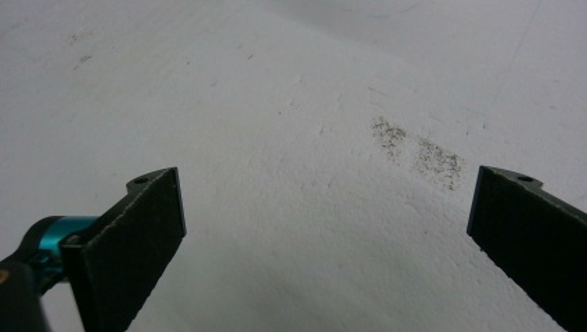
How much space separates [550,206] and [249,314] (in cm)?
10.9

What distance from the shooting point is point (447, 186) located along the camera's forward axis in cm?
14.5

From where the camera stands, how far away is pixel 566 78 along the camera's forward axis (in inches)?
6.75

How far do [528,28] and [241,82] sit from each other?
0.625 ft

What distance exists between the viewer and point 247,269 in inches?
5.27

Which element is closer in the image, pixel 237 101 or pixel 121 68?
pixel 237 101

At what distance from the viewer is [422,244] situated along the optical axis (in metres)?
0.13

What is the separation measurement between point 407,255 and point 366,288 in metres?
0.02

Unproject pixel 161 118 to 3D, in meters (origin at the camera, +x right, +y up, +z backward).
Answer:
(-0.081, 0.029, -0.185)

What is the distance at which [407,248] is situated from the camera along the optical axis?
132mm

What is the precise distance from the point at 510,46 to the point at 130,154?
0.24m

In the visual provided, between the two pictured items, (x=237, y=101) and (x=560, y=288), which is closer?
(x=560, y=288)

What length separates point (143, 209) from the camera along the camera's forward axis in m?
0.07

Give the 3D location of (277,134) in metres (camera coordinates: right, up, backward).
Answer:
(-0.009, 0.017, -0.170)

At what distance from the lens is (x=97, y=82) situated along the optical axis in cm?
20.8

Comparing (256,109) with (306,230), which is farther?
(256,109)

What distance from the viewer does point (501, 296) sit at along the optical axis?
0.12m

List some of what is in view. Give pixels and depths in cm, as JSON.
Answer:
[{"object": "white mat", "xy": [291, 139], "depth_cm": 16.8}]
